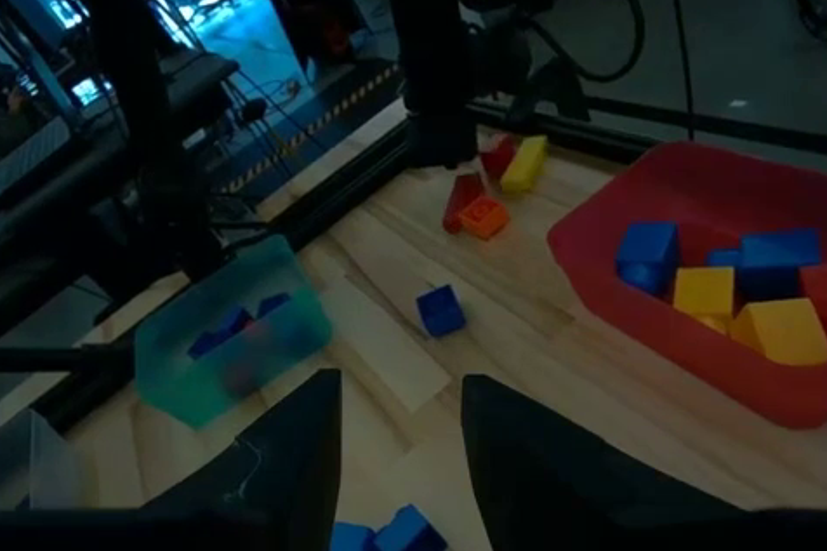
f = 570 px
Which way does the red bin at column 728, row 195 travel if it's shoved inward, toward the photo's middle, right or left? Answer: left
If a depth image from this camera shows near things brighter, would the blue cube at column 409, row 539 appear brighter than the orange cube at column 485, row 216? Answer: yes
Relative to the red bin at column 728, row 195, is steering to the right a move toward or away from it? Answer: toward
